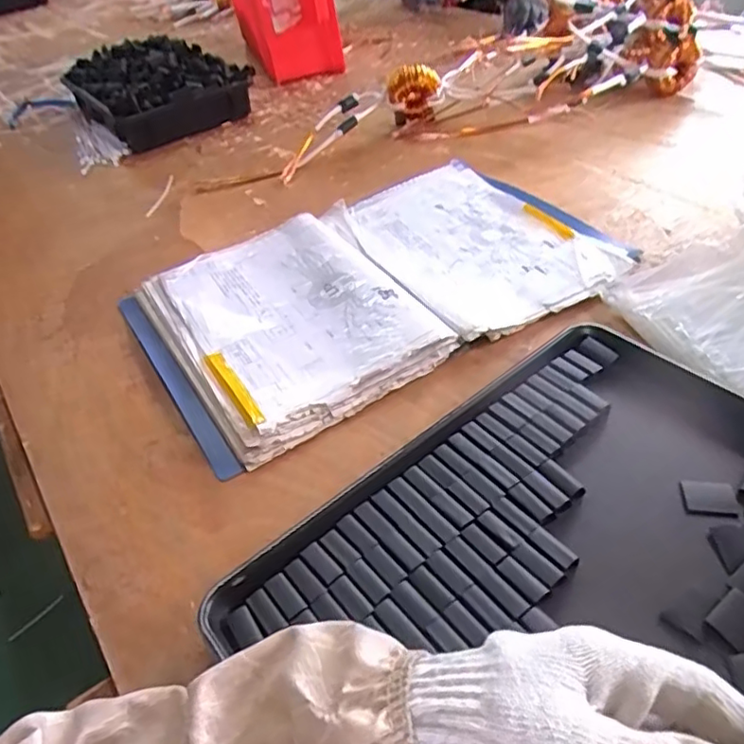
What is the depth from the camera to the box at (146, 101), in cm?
114.0
